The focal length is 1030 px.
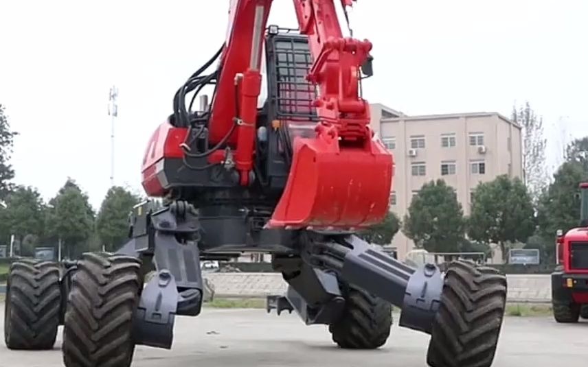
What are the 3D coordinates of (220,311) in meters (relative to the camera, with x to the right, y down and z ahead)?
(-1.75, 3.01, 24.59)

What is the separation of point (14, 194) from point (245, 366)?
58125 millimetres

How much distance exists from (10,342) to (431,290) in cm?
497

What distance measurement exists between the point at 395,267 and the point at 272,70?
8.50 ft

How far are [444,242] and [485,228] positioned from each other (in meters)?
2.41

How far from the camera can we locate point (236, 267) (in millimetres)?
44267

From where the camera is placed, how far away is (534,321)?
20.4 metres

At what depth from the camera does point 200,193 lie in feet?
36.2

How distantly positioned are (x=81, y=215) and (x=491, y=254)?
22.3 meters

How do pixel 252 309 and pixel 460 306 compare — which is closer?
pixel 460 306

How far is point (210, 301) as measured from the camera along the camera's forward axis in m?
29.0

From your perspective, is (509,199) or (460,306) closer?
(460,306)

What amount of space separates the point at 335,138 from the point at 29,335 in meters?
4.78

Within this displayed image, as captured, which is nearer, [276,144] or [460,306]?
[460,306]

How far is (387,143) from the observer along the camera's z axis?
7502 centimetres

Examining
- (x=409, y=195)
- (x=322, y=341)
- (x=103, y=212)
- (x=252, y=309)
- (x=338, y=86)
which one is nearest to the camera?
(x=338, y=86)

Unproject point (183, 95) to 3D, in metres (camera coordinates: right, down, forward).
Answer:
(-1.22, -0.97, 11.33)

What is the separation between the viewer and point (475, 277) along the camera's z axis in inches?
351

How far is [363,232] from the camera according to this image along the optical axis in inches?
418

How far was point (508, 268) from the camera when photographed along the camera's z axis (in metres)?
45.0

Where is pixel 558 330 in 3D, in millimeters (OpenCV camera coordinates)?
(4196, 2336, 17056)

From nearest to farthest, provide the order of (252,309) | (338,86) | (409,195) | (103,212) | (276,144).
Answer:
(338,86), (276,144), (252,309), (103,212), (409,195)

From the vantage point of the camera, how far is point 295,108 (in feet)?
35.5
